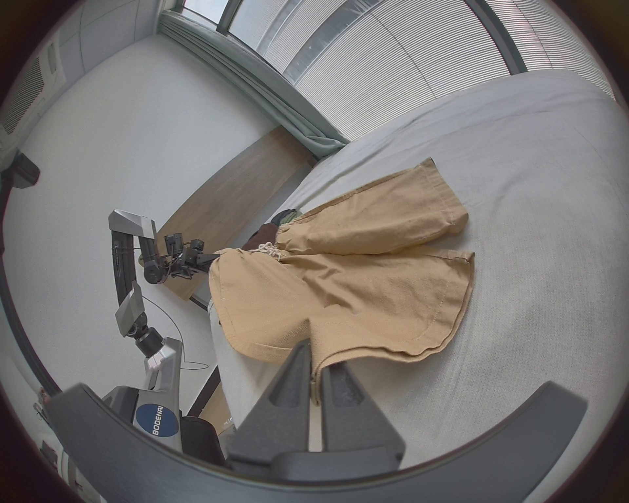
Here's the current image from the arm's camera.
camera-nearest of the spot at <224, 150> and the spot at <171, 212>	spot at <171, 212>
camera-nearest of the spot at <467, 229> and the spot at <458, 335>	spot at <458, 335>
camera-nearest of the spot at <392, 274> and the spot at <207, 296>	spot at <392, 274>
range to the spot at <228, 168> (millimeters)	1010
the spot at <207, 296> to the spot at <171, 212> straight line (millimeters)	573
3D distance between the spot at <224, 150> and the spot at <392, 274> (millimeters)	1351
